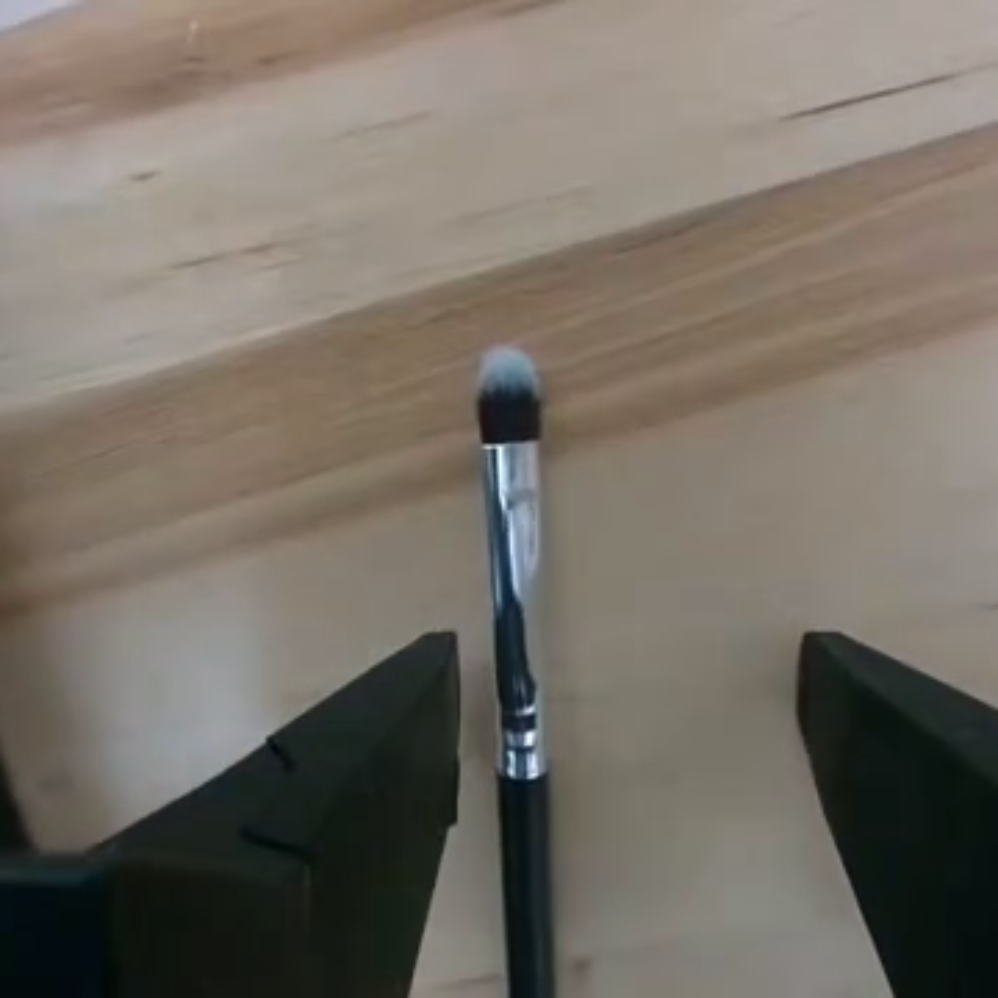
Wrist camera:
- The distance from the gripper fingertips to the lone brush @ column 511, row 600 is what (cm)? Reply in plain English.
- The Euclidean distance from the gripper fingertips to the lone brush @ column 511, row 600 is 2 cm.
